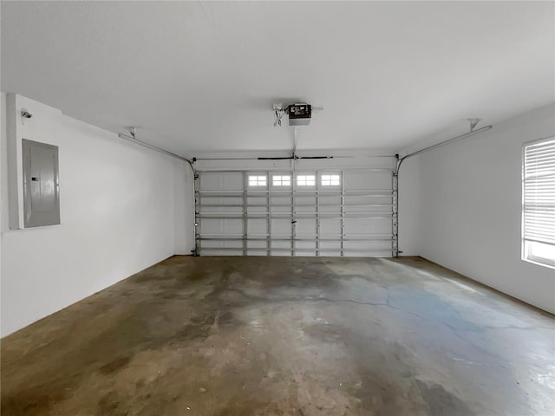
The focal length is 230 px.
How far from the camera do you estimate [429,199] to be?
5.49 meters

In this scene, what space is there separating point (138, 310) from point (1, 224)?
5.60ft

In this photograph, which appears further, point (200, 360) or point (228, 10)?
point (200, 360)

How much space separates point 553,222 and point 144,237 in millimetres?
6635

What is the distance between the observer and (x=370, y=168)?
594cm

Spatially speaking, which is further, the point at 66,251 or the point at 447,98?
the point at 66,251

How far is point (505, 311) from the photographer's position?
299cm

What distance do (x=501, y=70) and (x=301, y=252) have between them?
191 inches

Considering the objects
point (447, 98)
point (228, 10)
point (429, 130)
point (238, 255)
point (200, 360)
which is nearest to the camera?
point (228, 10)

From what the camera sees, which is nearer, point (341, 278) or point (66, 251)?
point (66, 251)

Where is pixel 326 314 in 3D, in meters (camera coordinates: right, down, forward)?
(0.62, 1.34, 2.96)

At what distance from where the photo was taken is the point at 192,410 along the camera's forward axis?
1.58 m

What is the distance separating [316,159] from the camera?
6027 millimetres

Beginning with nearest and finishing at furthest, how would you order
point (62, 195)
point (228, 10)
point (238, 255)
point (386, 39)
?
1. point (228, 10)
2. point (386, 39)
3. point (62, 195)
4. point (238, 255)

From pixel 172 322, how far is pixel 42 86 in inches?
111

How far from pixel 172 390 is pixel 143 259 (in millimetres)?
3839

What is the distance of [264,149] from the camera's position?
564 centimetres

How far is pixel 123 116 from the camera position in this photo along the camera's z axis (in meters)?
3.23

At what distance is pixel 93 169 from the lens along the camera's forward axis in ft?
12.1

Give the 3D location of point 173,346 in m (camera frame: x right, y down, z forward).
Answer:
(-1.02, 1.36, 2.31)

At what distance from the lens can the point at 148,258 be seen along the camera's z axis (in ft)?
17.0

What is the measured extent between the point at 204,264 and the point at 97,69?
13.8 ft

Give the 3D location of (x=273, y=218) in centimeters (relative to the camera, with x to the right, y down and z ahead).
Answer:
(-10, 28, 610)
